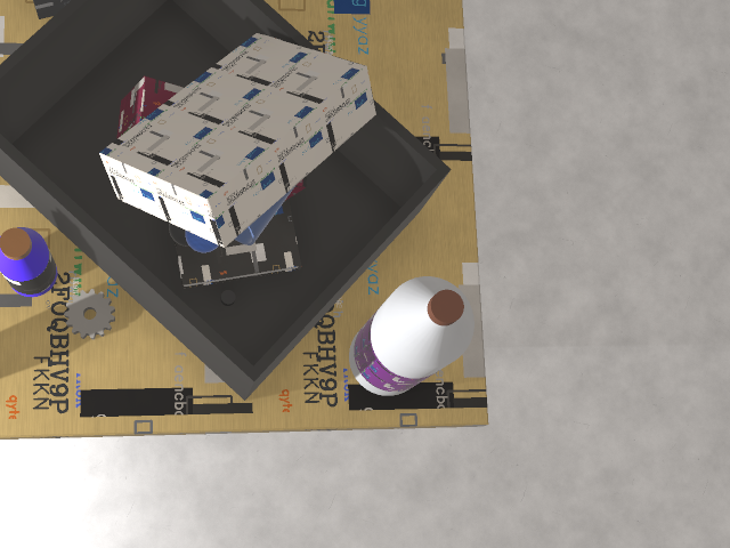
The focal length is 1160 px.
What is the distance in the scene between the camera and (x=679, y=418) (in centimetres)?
201.4

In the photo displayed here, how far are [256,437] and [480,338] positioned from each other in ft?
2.162

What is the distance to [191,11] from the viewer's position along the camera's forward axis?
136.2 centimetres

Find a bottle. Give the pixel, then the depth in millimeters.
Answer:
(412, 336), 1068 millimeters

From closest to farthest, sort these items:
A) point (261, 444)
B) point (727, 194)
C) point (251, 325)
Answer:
point (251, 325) < point (261, 444) < point (727, 194)

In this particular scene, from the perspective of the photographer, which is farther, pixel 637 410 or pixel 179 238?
pixel 637 410

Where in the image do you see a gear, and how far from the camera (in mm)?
(82, 307), 1273 mm

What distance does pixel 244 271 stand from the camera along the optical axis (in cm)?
129.8

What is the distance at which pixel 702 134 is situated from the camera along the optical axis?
7.015 feet

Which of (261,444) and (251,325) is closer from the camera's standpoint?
(251,325)

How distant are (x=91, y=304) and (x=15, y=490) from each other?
26.52 inches

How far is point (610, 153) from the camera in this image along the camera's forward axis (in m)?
2.102

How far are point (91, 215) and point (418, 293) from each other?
43.5cm

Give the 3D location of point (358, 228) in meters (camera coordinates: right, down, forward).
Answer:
(-0.007, -0.052, 1.351)

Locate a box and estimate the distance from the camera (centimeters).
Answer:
(240, 136), 109.6 centimeters

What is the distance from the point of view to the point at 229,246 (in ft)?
4.271

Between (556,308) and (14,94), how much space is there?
3.603ft

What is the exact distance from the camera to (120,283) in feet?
4.197

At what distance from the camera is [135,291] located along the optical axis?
1.242 m

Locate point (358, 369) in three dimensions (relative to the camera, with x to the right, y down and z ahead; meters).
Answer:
(-0.007, 0.104, 1.275)
